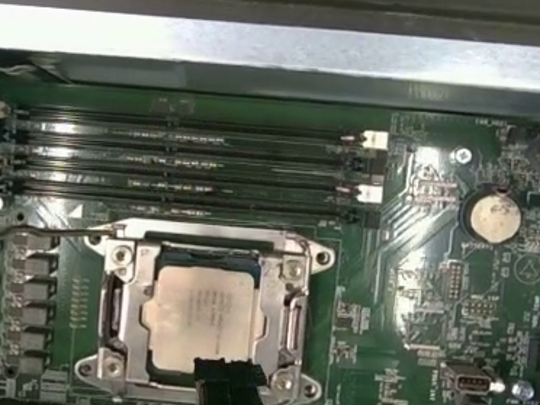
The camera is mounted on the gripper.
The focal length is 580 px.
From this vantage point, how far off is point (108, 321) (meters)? Around 0.23m.
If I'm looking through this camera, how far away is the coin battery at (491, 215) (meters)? Somewhere near 0.25m.
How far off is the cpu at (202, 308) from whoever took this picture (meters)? The depth is 0.23m.
